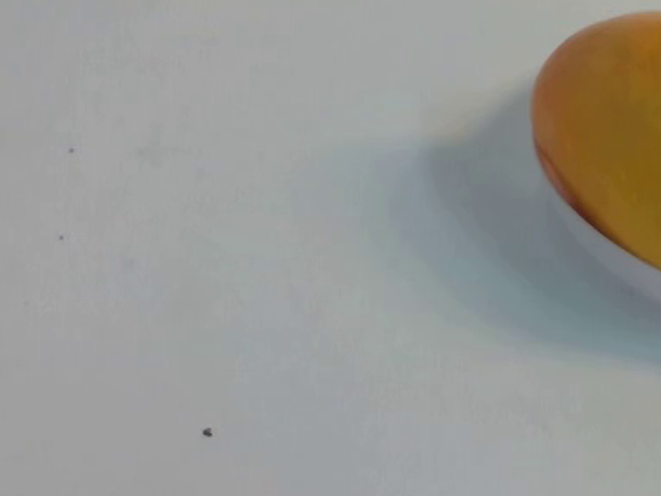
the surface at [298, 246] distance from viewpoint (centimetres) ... 34.3
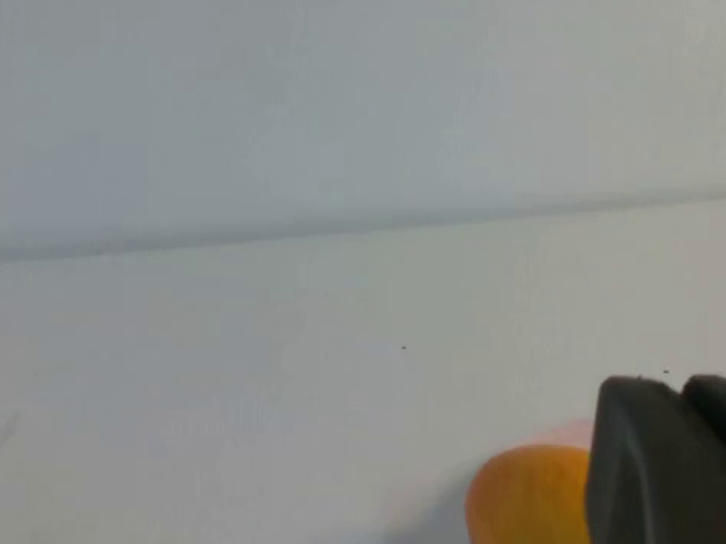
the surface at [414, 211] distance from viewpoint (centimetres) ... 78.4
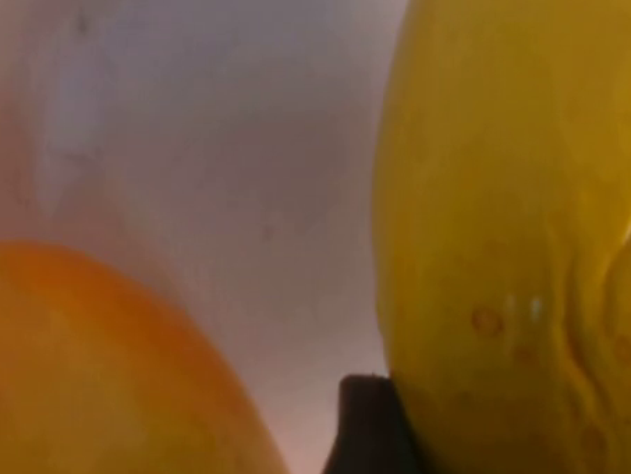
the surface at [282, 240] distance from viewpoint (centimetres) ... 17.3
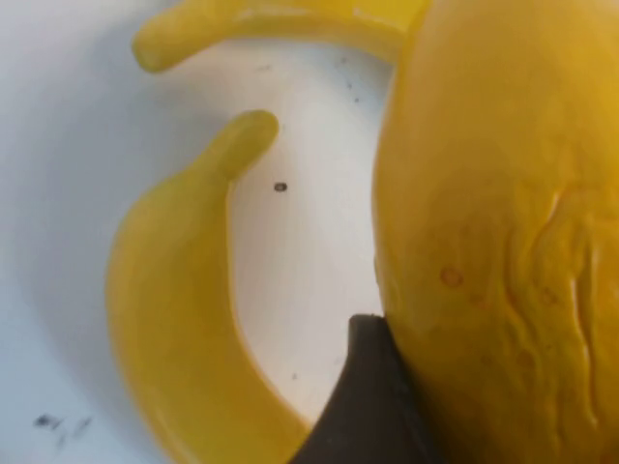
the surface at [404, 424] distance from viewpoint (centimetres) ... 7.8
